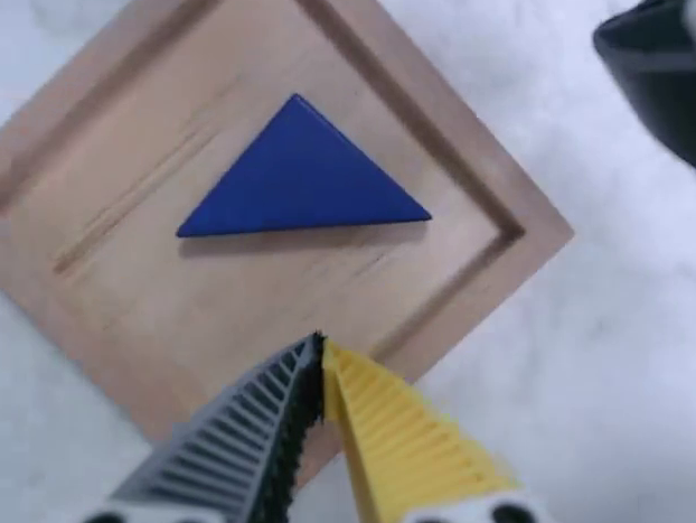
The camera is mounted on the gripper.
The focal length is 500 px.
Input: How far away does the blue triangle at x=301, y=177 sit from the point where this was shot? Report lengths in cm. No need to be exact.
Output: Looking through the camera, the blue triangle at x=301, y=177 is about 14 centimetres away.
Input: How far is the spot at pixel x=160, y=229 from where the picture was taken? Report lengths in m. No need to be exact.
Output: The spot at pixel x=160, y=229 lies at roughly 0.14 metres from the camera.
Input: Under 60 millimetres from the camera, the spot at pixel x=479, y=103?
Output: No
